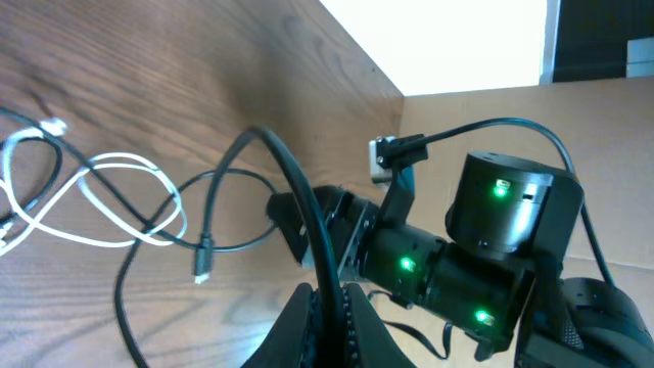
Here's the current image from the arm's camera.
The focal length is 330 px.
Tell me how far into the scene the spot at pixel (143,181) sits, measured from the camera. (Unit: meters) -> 0.37 meters
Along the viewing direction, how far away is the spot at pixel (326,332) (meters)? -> 0.08 meters
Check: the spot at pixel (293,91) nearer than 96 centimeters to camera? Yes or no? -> Yes
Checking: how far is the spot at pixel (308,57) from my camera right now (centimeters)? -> 60 centimeters
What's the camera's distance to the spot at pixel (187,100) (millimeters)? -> 404 millimeters
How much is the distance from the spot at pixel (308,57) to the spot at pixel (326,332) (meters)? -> 0.58 meters
